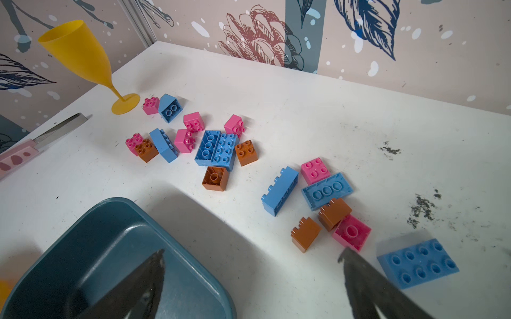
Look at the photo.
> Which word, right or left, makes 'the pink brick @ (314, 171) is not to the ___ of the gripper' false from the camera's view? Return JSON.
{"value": "right"}
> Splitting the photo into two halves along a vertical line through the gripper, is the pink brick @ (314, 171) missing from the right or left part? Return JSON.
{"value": "left"}
